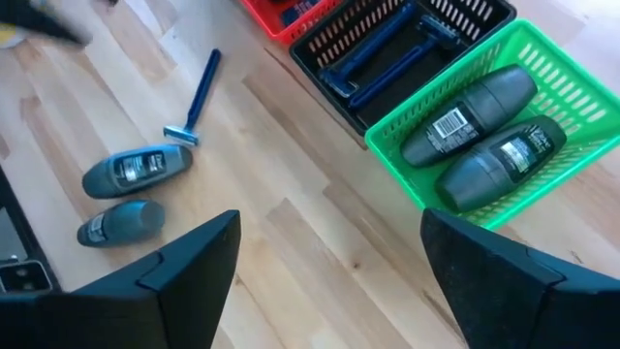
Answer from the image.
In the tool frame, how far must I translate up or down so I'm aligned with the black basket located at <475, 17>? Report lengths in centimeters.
8.7 cm up
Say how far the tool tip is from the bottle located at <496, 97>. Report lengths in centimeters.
20.4 cm
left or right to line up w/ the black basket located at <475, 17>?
right
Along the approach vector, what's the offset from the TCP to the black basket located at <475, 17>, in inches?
8.2 in
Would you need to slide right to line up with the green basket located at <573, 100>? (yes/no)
yes
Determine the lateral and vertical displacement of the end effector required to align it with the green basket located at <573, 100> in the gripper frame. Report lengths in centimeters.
19.1 cm right, then 2.4 cm up
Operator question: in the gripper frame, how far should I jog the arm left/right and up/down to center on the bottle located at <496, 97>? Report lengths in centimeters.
13.4 cm right, then 2.5 cm up
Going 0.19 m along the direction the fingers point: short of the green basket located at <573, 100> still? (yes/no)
no
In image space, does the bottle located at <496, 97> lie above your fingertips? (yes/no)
yes
